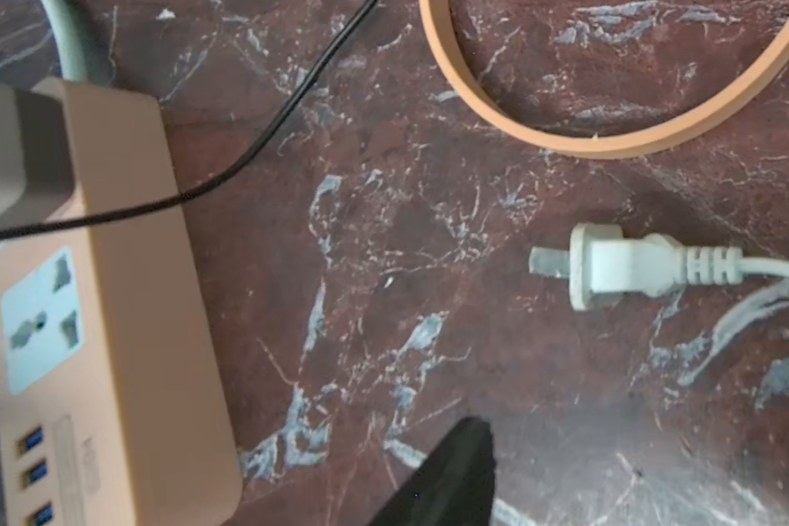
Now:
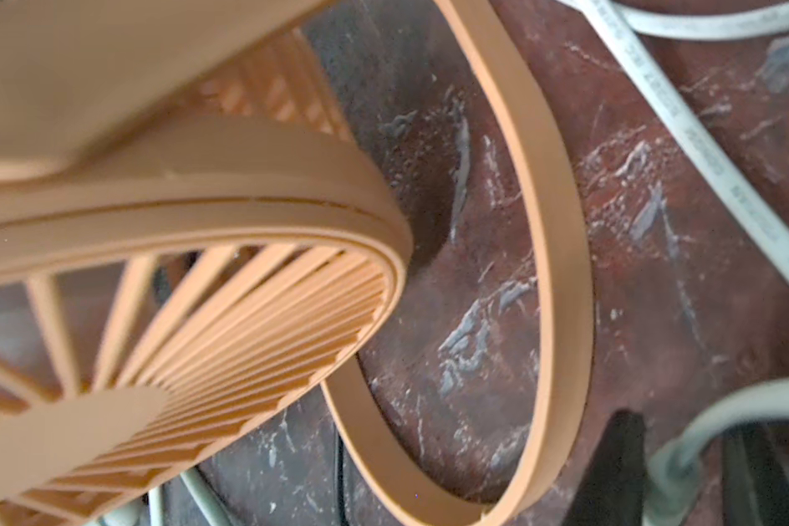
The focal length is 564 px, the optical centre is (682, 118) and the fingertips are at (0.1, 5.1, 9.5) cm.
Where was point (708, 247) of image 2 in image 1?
out of view
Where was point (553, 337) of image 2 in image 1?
[768, 65]
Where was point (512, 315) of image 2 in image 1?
[689, 30]
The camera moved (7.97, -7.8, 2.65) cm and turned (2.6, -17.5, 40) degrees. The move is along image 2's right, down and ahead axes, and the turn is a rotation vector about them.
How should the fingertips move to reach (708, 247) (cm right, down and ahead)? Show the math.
Match in image 1: out of view, so can't triangulate
Estimated depth ~ 10.4 cm
Right of the camera ~ 0.5 cm
Down from the camera ~ 2.2 cm
From the fingertips = (right, down, depth) - fingertips = (0.5, 2.2, 10.4) - (0.1, 5.1, 9.5) = (0.4, -2.9, 0.9) cm
Between the fingers? no
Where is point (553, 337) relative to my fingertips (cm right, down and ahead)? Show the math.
Match in image 1: (768, 65)
Lens distortion: small
Without the rotation = (768, 65) rotated by (-2.6, 17.5, -40) degrees = (891, -22)
Disparity in y = -22 - 337 = -359 px
Pixels from centre = -22 - 118 = -140 px
Depth = (focal length * move down - pixels from centre * move ahead) / disparity = (564 * (-7.8) - (-140) * 2.65) / (-359) = (-4399.2 - (-371)) / (-359) = -4028.2 / (-359) = 11.2 cm
Right of the camera ~ -2.5 cm
Down from the camera ~ 4.1 cm
From the fingertips = (right, down, depth) - fingertips = (-2.5, 4.1, 11.2) - (0.1, 5.1, 9.5) = (-2.6, -1.0, 1.7) cm
Between the fingers? no
